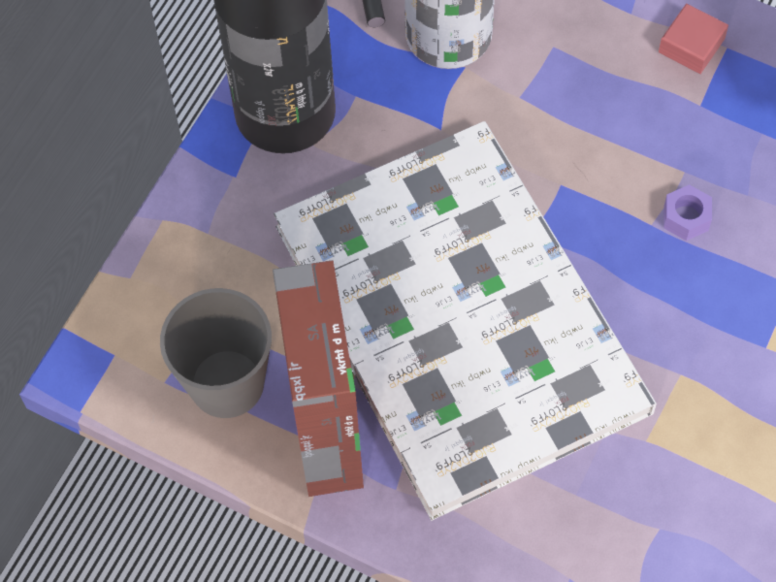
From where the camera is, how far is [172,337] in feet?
3.967

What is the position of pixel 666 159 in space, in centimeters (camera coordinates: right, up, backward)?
(20.5, 9.7, -133.3)

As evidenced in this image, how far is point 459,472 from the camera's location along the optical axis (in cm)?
120.8

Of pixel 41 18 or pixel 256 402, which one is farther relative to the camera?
pixel 41 18

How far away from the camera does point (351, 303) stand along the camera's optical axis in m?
1.265

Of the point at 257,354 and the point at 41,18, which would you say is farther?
the point at 41,18

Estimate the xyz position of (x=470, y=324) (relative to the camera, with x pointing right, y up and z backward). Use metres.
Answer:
(0.057, -0.023, -1.256)

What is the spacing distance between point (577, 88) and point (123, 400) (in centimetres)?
41.0

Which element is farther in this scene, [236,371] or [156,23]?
[156,23]

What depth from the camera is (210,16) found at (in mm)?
2538

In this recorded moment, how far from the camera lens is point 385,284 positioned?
1270 mm

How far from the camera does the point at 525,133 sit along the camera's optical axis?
1.345m

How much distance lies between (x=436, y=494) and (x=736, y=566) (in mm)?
203

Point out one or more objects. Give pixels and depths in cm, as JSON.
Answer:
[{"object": "book", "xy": [466, 319], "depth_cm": 125.8}, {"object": "nut", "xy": [694, 202], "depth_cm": 130.8}]

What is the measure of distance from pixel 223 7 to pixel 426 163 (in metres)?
0.203

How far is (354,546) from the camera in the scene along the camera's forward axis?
3.964 ft

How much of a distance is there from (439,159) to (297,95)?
11.6 cm

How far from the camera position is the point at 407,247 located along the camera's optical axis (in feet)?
4.209
